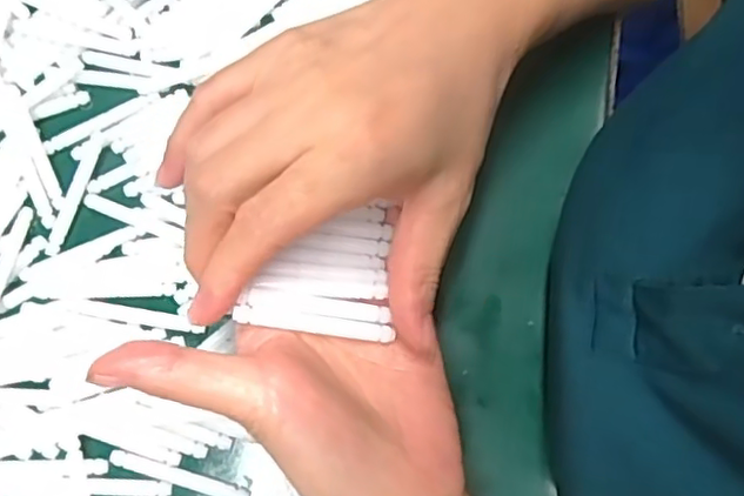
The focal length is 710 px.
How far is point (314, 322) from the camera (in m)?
0.244
